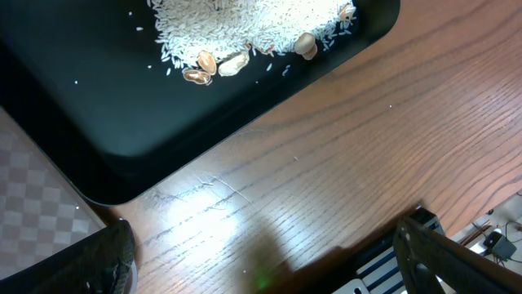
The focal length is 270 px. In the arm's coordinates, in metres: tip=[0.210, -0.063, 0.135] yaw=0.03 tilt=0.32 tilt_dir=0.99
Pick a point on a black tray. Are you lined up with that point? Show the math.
Black tray: pixel (122, 126)
Spot straight below the gripper: (228, 156)
Offset right in the image ≈ -0.086 m
Offset up in the image ≈ 0.029 m
Image right, in the arm's axes = (cos(yaw), sin(yaw)) = (cos(0.03), sin(0.03)) = (1.000, 0.030)
Image up, in the arm's axes = (-sin(yaw), cos(yaw)) = (-0.030, 1.000)
Move = offset right · image right + offset up · image up = -0.086 · (1.000, 0.030) + 0.029 · (-0.030, 1.000) = (-0.087, 0.026) m
New position = tip + move = (0.210, -0.063) + (-0.087, 0.026) = (0.123, -0.037) m
Length of the move = √((-0.087)² + 0.026²) = 0.091 m
Lined up (within 0.02 m)? 0.091 ≥ 0.02, so no
